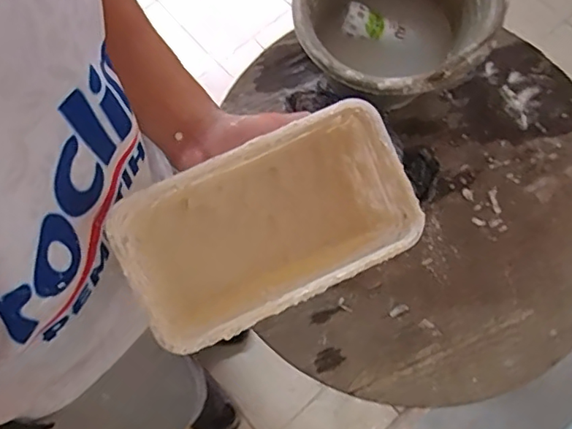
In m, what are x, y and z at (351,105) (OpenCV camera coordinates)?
(0.044, -0.074, 0.369)

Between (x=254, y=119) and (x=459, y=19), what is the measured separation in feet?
1.308

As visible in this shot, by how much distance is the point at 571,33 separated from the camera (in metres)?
1.630

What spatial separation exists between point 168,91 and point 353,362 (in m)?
0.413

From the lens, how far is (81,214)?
0.360 m

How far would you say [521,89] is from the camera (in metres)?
0.802

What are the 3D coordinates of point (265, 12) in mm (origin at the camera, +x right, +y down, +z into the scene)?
(-63, -625, 1684)

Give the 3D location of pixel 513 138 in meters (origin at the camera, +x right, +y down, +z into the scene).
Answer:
(0.326, -0.109, 0.778)

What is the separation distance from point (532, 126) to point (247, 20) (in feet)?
3.734

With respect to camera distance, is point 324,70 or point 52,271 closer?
point 52,271

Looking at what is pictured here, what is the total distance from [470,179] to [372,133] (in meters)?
0.433

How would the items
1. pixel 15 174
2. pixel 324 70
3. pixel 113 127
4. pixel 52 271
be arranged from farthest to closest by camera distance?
1. pixel 324 70
2. pixel 113 127
3. pixel 52 271
4. pixel 15 174

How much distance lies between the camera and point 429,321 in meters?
0.709

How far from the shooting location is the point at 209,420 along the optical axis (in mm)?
1348

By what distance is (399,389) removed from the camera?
69.2 centimetres

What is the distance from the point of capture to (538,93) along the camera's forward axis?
0.801 m

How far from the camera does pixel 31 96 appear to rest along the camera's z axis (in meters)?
0.284

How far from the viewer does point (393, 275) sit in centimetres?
72.9

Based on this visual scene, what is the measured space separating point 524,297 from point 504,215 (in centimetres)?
11.3

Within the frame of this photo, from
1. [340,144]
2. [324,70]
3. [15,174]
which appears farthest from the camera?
[324,70]

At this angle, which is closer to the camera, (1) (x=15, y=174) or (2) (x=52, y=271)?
(1) (x=15, y=174)

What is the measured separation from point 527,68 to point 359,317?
1.465 ft
